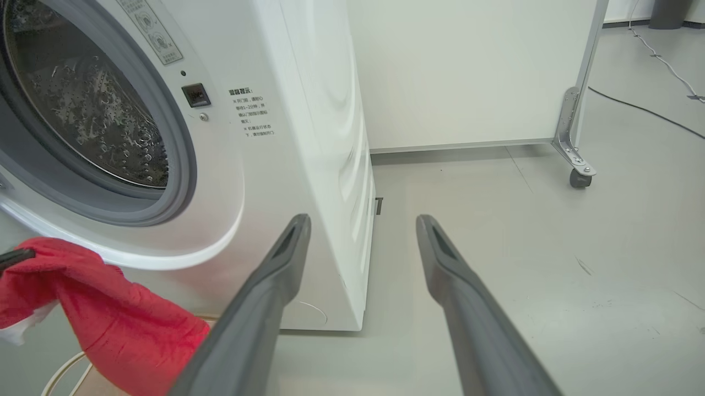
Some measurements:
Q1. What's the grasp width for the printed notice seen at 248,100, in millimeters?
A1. I'd say 30 mm.

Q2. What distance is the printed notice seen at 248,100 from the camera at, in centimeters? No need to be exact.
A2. Somewhere near 24 cm.

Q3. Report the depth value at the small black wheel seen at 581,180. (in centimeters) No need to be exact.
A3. Maybe 72 cm.

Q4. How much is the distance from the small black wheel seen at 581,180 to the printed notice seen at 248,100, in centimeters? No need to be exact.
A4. It comes to 86 cm.

